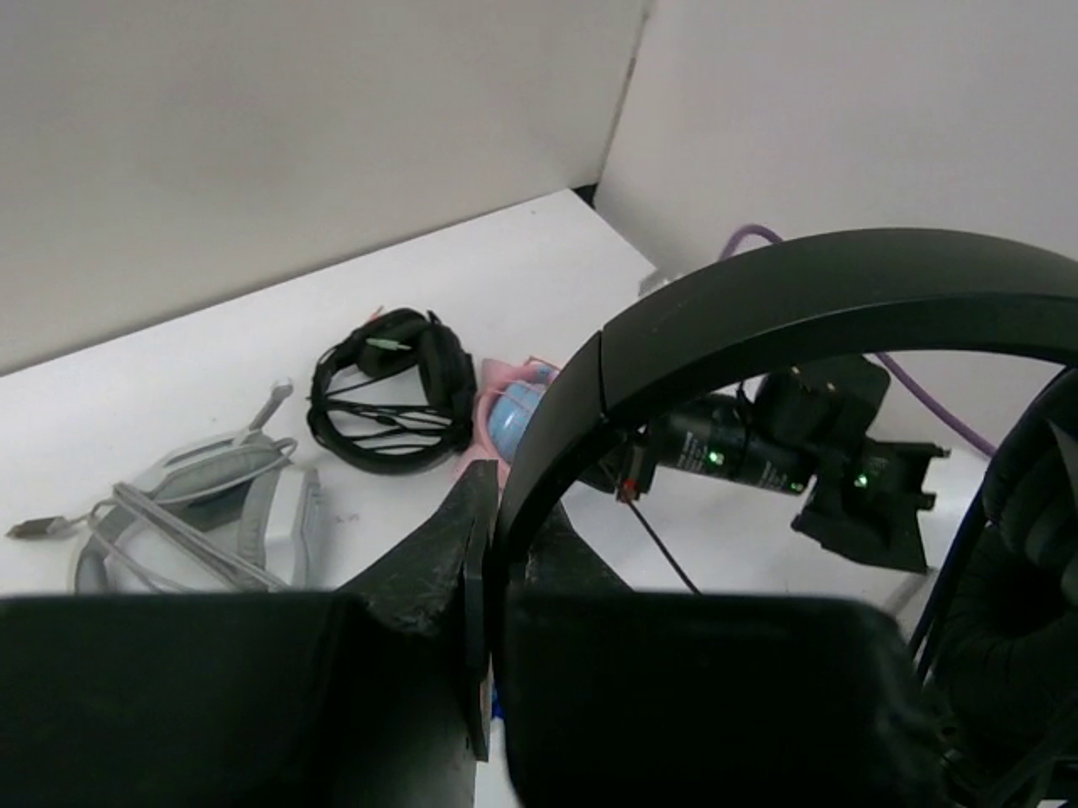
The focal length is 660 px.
Grasp planning: width of the black Panasonic headphones at (398, 340)? 17.7 cm
